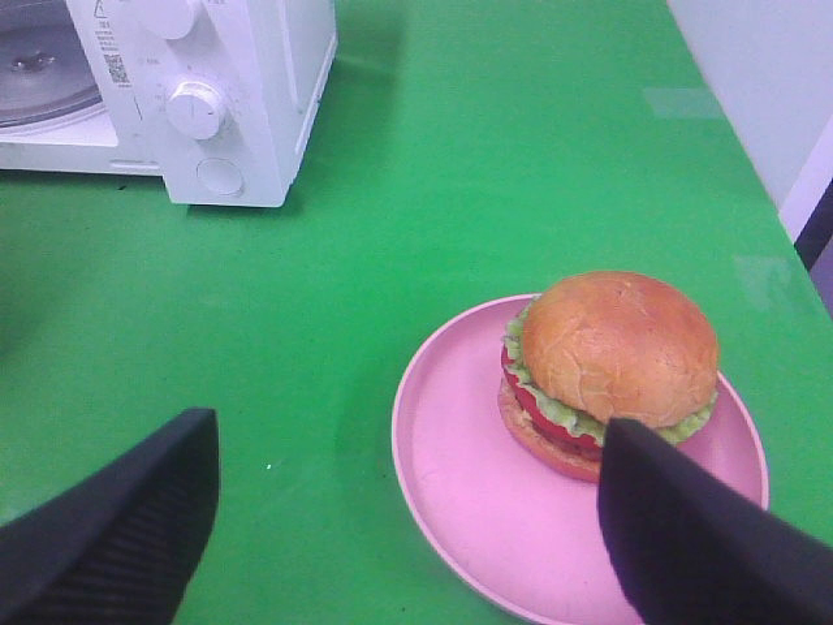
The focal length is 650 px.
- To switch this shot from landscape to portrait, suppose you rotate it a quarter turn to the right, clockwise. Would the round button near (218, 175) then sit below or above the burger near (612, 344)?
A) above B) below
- A)
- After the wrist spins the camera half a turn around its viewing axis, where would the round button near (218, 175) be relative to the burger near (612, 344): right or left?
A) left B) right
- B)
